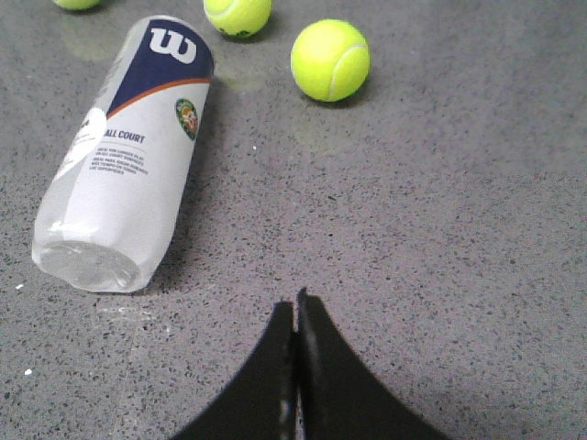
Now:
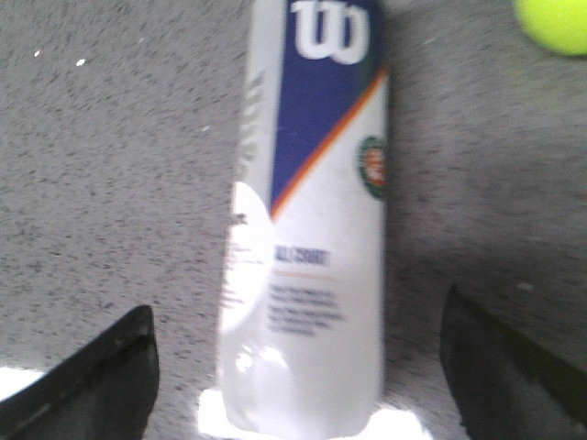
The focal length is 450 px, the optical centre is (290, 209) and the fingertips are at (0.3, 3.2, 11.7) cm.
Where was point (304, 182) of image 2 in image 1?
[136, 101]
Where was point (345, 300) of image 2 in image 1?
[150, 163]
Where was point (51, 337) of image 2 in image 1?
out of view
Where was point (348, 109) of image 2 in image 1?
[176, 80]
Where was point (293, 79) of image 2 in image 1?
[142, 58]
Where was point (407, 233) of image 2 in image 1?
[212, 187]
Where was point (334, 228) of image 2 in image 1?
[152, 129]
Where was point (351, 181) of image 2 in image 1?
[170, 112]
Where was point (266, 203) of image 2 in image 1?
[105, 111]
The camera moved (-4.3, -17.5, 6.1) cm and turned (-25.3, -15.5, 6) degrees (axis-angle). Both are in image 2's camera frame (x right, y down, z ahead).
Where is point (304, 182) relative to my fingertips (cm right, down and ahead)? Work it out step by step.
Match in image 1: (136, 101)
Lens distortion: small
Corrected for the turn = (136, 101) rotated by (25.3, 15.5, -6) degrees = (222, -121)
Parallax in y = -121 - 182 = -303 px
Pixels from centre = -121 - 209 = -330 px
Depth = (focal length * move down - pixels from centre * move ahead) / parallax = (450 * (-17.5) - (-330) * 6.1) / (-303) = (-7875 - (-2013)) / (-303) = -5862 / (-303) = 19.3 cm
Right of the camera = (x - centre x) * depth / focal length = (304 - 290) * 19.3 / 450 = 0.6 cm
Down from the camera = (y - centre y) * depth / focal length = (182 - 209) * 19.3 / 450 = -1.2 cm
From the fingertips = (right, down, depth) - fingertips = (0.6, -1.2, 19.3) - (0.3, 3.2, 11.7) = (0.3, -4.4, 7.6) cm
Would closing now pinch that exact spot? no
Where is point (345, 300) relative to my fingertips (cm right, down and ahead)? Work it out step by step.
Match in image 1: (150, 163)
Lens distortion: small
Corrected for the turn = (150, 163) rotated by (25.3, 15.5, -6) degrees = (251, -44)
Parallax in y = -44 - 300 = -344 px
Pixels from centre = -44 - 209 = -253 px
Depth = (focal length * move down - pixels from centre * move ahead) / parallax = (450 * (-17.5) - (-253) * 6.1) / (-344) = (-7875 - (-1543.3)) / (-344) = -6331.7 / (-344) = 18.4 cm
Right of the camera = (x - centre x) * depth / focal length = (345 - 290) * 18.4 / 450 = 2.2 cm
Down from the camera = (y - centre y) * depth / focal length = (300 - 209) * 18.4 / 450 = 3.7 cm
From the fingertips = (right, down, depth) - fingertips = (2.2, 3.7, 18.4) - (0.3, 3.2, 11.7) = (1.9, 0.5, 6.7) cm
Would closing now pinch that exact spot? no
